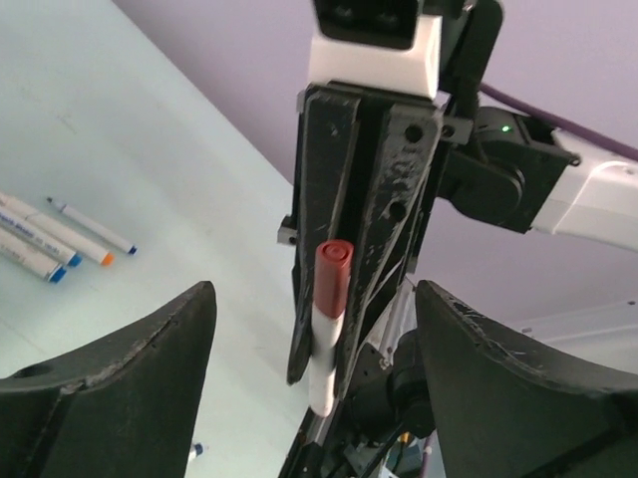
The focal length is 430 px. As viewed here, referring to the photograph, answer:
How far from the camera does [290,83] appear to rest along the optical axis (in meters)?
0.650

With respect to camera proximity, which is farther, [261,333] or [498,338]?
[261,333]

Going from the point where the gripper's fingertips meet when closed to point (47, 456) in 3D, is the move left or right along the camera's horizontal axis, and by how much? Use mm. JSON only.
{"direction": "left", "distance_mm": 36}

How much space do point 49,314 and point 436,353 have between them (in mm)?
322

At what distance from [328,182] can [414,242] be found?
63 millimetres

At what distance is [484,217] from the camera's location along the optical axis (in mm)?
271

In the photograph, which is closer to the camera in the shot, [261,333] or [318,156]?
[318,156]

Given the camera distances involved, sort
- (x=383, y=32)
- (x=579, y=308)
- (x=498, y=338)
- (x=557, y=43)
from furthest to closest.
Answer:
(x=579, y=308), (x=557, y=43), (x=383, y=32), (x=498, y=338)

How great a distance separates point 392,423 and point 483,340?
1.226 feet

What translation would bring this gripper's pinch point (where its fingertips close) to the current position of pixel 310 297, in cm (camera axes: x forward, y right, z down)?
(2.8, -0.3, 0.6)

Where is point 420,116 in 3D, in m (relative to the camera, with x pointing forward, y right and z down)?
(0.172, 0.041, -0.050)

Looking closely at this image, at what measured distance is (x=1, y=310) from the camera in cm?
31.2

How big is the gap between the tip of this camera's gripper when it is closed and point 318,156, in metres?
0.063

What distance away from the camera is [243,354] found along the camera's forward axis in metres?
0.434

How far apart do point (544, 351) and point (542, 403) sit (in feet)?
0.080

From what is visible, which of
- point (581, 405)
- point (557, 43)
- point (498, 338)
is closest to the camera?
point (581, 405)

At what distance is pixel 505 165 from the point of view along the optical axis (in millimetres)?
255

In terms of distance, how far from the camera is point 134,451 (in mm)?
83

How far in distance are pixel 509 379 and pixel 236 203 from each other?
0.509m

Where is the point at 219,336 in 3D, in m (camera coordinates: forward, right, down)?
(0.428, -0.099, 0.097)

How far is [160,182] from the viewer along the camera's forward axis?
0.490 metres

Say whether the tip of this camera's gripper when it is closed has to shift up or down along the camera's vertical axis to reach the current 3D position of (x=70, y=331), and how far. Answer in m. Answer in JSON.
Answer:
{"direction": "down", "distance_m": 0.054}

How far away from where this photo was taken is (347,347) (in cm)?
17.3

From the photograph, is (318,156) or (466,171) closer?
(318,156)

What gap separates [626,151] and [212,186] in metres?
0.432

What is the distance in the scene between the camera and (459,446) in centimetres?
10.4

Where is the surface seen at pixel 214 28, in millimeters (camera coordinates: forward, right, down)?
(645, -157, -318)
